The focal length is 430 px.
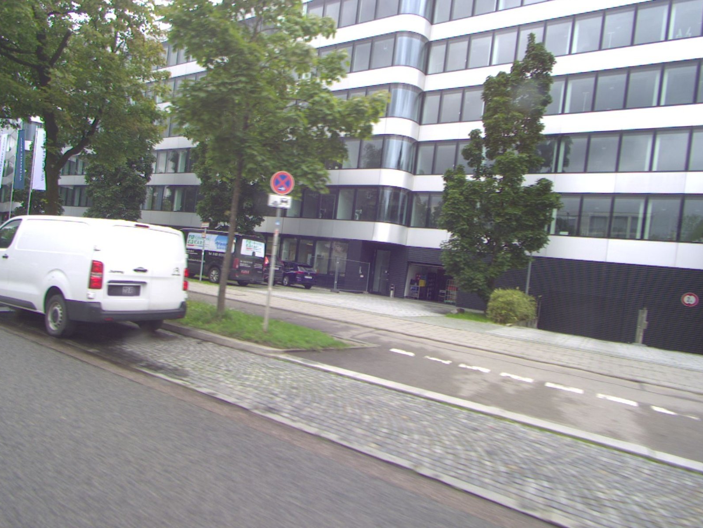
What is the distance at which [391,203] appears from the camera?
3187 cm

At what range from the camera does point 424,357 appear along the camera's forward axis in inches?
317

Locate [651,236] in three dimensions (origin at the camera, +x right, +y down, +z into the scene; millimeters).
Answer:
(17606, -1501, 26280)

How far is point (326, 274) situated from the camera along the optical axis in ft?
95.2

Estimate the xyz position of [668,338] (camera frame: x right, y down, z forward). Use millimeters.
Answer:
(15082, 3431, 21263)

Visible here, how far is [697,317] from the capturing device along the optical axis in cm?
2076

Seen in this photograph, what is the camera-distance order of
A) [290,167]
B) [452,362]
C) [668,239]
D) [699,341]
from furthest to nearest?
1. [668,239]
2. [699,341]
3. [290,167]
4. [452,362]

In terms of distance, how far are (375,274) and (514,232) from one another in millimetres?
10405

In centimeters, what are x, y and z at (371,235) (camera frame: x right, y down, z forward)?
(125, -171, 2754)

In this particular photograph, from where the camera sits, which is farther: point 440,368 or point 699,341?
point 699,341

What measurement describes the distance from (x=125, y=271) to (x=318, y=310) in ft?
21.5

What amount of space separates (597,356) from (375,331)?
197 inches

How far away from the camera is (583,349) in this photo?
1092cm

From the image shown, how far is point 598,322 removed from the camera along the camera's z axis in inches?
893

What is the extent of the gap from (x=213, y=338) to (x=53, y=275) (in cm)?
273

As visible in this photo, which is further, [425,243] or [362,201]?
[362,201]

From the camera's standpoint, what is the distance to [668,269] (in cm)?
2147

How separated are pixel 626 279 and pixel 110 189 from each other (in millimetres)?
34459

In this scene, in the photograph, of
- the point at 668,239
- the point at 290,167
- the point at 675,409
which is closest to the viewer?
the point at 675,409

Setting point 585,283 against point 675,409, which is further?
point 585,283

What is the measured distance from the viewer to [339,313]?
12.5 metres

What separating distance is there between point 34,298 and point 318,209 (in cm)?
2325

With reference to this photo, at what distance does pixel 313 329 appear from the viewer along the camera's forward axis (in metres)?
9.40
